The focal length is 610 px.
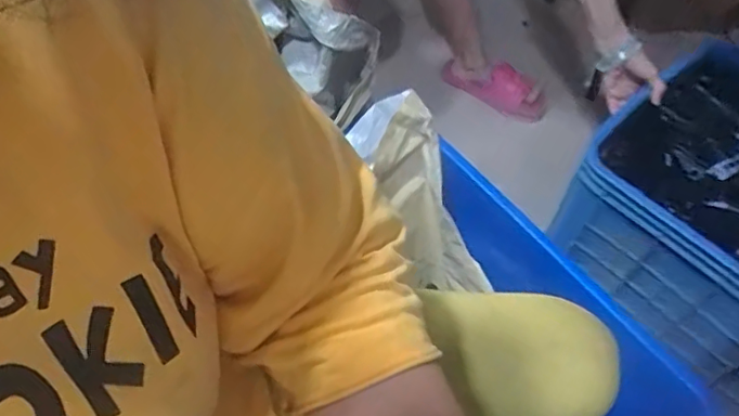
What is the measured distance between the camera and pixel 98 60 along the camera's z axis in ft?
0.65

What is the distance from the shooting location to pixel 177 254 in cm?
27.4

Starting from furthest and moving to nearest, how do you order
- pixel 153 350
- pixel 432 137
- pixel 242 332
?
1. pixel 432 137
2. pixel 242 332
3. pixel 153 350

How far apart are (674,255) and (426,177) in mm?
373

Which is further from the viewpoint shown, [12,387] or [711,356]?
[711,356]

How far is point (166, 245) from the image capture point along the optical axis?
0.877 feet

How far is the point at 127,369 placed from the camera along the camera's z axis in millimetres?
251

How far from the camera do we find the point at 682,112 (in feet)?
3.27

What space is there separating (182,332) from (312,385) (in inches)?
3.24

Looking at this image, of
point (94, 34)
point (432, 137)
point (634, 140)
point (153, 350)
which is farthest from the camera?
point (634, 140)

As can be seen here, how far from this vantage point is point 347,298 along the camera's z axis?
0.33 metres

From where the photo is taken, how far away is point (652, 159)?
3.084 ft

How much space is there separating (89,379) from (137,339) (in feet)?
0.07

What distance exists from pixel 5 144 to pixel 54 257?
0.05 meters

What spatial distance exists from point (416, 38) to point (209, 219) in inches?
54.22

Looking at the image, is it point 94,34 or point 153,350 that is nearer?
point 94,34

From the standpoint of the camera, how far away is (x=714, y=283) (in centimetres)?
86.3

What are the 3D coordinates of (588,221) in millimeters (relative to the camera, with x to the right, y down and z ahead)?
(346, 21, 969)

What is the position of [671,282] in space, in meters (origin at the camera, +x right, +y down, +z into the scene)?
(0.451, 0.111, 0.919)

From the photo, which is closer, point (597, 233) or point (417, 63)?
point (597, 233)

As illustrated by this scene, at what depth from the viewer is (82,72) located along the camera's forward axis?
198 millimetres

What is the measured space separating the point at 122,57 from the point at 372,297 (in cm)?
18.1

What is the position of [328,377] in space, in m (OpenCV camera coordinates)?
(-0.021, 0.087, 0.314)
